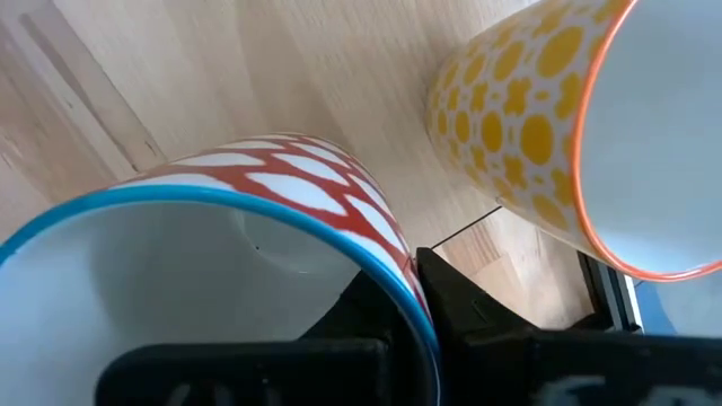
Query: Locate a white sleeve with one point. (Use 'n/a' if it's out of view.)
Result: n/a
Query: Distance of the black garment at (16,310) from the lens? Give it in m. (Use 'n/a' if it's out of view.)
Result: n/a
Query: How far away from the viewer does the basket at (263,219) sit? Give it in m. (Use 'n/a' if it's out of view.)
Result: n/a
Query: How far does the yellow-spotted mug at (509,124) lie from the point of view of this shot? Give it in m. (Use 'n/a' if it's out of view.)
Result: 0.10
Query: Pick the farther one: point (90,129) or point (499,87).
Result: point (90,129)
